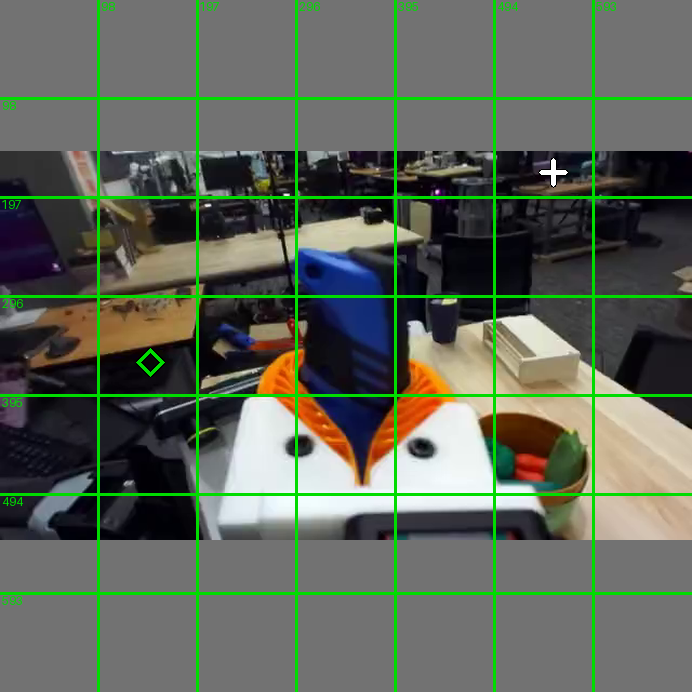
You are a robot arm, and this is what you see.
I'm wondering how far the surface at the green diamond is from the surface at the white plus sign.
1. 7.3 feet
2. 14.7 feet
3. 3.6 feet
2.

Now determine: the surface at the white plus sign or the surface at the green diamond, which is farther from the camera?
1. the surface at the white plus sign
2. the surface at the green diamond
1.

